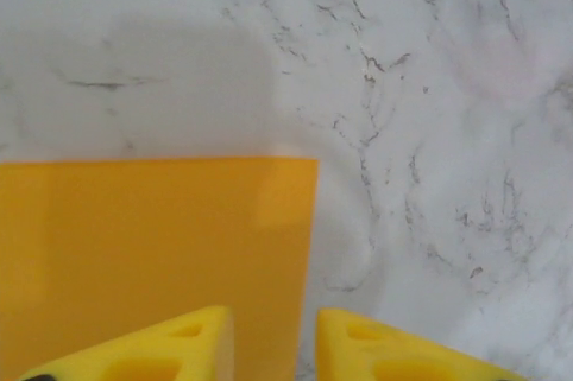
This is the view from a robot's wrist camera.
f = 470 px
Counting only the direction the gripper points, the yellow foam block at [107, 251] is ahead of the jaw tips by 31mm.
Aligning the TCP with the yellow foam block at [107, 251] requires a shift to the left.
